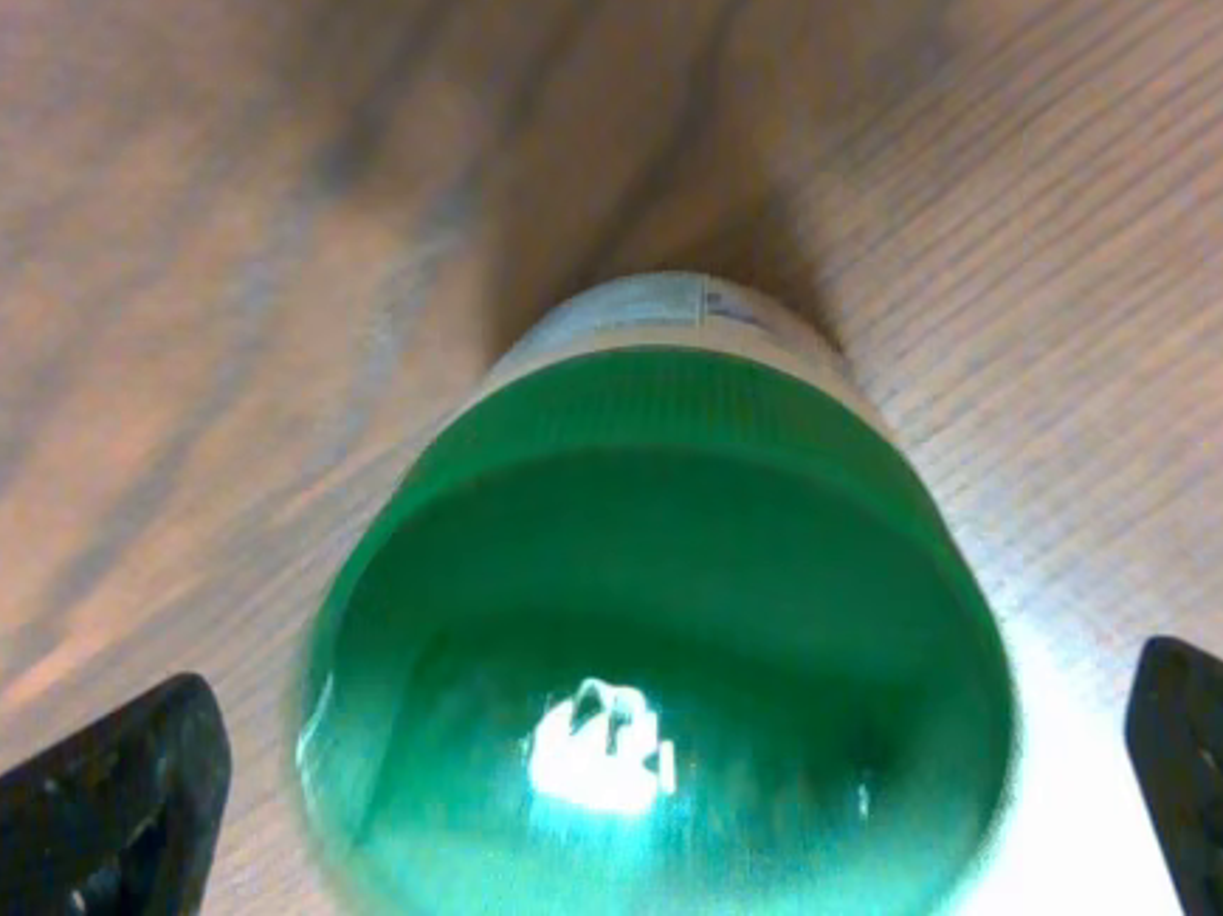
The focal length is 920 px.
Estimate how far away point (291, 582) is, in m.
0.174
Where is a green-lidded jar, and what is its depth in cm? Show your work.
Pixel: (657, 686)
Opposite edges: (331, 593), (979, 593)
Apparent size = 979 - 331 = 648 px
True size ~ 5.6 cm
Distance from the camera = focal length * true size / apparent size = 920 * 5.6 / 648 = 8.0 cm
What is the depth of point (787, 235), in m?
0.151
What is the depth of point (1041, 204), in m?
0.147
